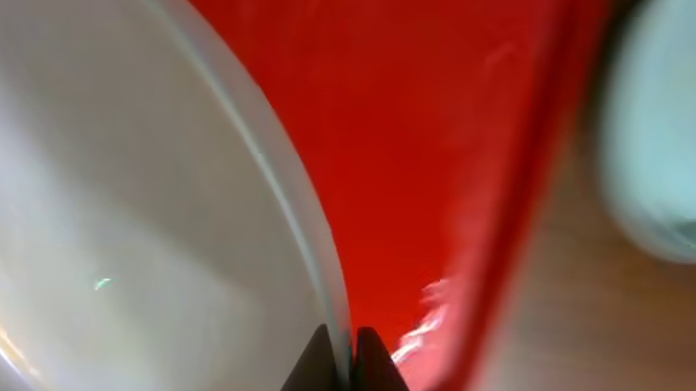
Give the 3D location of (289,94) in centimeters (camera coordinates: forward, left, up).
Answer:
(22.4, 2.8, 4.9)

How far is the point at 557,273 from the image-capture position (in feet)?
0.960

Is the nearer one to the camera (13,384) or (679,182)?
(13,384)

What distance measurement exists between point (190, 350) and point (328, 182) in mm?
128

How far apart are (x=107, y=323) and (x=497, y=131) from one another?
8.30 inches

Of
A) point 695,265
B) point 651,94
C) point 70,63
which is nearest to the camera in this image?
point 70,63

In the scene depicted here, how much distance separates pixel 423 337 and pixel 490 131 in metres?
0.126

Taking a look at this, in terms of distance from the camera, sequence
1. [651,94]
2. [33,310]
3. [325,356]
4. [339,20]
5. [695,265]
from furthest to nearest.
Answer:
1. [695,265]
2. [651,94]
3. [339,20]
4. [33,310]
5. [325,356]

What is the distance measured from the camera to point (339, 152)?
0.237 meters

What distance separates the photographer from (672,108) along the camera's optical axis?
0.283 m

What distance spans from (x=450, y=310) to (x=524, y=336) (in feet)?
0.196

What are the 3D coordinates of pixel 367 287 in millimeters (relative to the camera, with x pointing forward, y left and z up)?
(258, -11, -51)

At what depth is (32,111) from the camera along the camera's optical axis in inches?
4.64

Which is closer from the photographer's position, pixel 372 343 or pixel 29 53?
pixel 372 343

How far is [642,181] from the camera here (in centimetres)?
29.0

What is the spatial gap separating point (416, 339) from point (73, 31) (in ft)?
0.762

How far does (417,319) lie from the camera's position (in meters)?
0.271

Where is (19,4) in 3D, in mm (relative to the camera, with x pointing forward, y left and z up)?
(108, 79, 46)

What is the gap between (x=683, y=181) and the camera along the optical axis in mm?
299

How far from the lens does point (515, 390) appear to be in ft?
0.998

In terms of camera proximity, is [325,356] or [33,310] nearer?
[325,356]

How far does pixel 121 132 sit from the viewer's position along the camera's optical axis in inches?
4.38

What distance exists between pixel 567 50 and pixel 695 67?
92 millimetres
